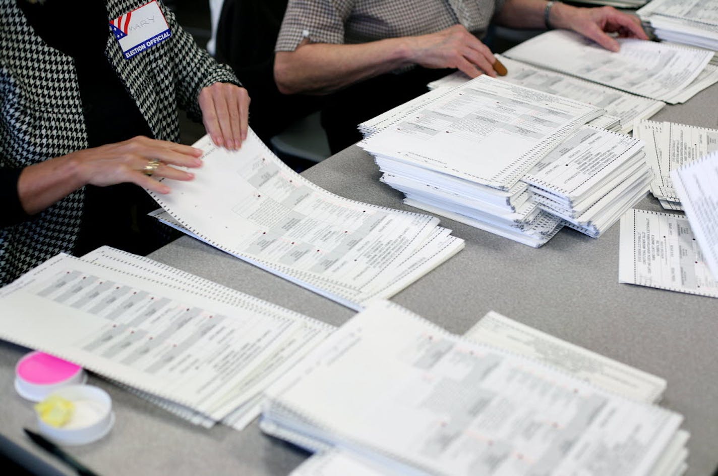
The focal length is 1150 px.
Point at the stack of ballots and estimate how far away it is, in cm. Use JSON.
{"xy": [508, 160], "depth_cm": 149.0}
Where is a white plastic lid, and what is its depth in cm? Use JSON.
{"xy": [82, 416], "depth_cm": 120.0}
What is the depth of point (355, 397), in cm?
116.7
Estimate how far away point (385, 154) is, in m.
1.527
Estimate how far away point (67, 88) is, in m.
1.581
